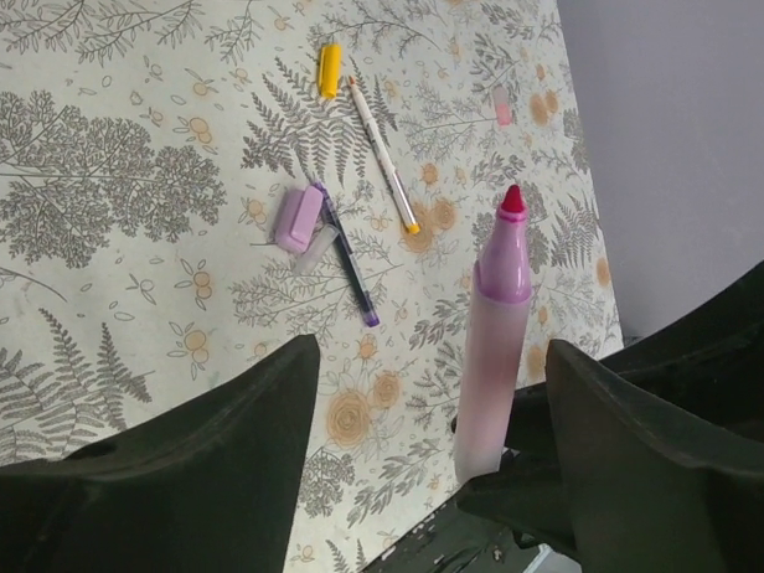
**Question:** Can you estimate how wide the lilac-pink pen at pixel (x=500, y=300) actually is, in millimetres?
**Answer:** 15 millimetres

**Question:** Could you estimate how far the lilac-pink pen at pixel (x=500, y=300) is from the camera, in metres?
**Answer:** 0.130 metres

